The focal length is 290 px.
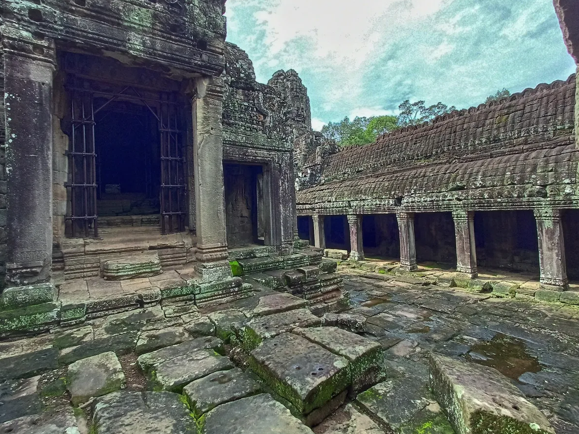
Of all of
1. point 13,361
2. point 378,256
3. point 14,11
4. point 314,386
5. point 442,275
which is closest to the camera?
point 314,386

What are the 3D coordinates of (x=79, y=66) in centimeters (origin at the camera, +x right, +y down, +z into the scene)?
(-369, -265, 506)

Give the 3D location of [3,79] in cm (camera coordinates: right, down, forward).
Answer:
(-469, -227, 472)

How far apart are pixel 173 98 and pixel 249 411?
6.01 metres

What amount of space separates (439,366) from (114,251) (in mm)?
5152

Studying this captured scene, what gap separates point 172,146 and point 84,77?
6.12 feet

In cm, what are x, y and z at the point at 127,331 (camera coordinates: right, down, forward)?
(-196, 138, 358)

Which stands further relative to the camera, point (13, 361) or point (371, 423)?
point (13, 361)

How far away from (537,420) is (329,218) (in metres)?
16.9

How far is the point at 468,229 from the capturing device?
9300 mm

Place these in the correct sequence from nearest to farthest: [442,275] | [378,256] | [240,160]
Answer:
[240,160] → [442,275] → [378,256]

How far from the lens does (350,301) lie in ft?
23.7

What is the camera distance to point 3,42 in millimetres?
3584

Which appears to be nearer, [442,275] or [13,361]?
[13,361]

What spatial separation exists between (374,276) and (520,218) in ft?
18.8

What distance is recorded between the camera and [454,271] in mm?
10418

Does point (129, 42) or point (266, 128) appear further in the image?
point (266, 128)

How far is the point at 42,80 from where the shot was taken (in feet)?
12.6

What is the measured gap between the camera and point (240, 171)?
750 centimetres

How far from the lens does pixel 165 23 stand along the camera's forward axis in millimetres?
4533

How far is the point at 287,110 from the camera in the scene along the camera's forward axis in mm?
7269

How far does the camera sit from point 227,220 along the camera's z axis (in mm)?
7421

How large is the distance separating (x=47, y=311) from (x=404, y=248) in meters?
10.5
